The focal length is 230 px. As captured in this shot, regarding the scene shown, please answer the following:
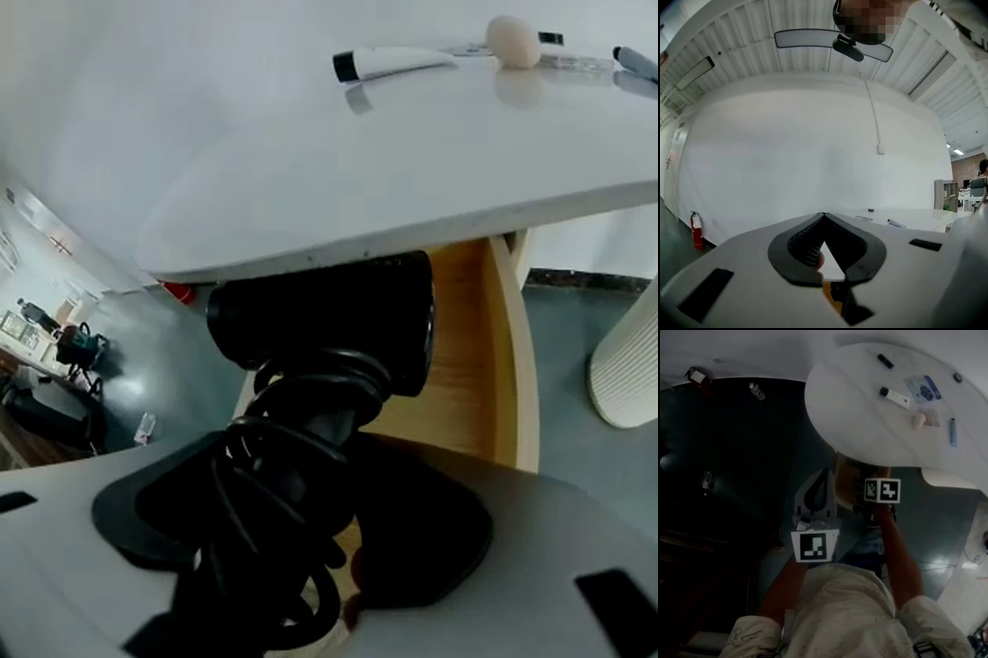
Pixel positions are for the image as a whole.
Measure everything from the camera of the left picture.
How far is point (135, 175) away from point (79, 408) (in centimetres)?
168.4

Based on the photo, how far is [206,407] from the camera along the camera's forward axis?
1.079 meters

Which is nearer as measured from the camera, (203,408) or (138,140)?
(138,140)

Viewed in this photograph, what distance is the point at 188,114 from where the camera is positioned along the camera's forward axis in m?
0.485

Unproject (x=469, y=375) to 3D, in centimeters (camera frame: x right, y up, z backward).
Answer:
(15.1, -4.9, -24.1)

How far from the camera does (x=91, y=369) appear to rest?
1813 mm

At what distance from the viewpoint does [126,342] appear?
5.721 feet

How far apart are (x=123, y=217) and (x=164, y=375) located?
1073 millimetres

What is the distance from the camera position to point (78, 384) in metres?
1.749

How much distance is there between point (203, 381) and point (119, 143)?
49.51 inches

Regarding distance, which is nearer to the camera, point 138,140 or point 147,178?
point 138,140

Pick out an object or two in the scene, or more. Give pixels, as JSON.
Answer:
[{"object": "black hair dryer", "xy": [326, 323]}, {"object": "open wooden drawer", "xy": [484, 369]}]

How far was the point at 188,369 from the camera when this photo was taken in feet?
4.147

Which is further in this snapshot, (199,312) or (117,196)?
(199,312)

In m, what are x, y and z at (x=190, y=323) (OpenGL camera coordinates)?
(-0.979, 0.034, -1.489)

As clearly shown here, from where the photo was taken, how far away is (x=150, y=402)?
1213 mm

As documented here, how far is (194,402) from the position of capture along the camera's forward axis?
1.120m

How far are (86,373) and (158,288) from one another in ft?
4.525
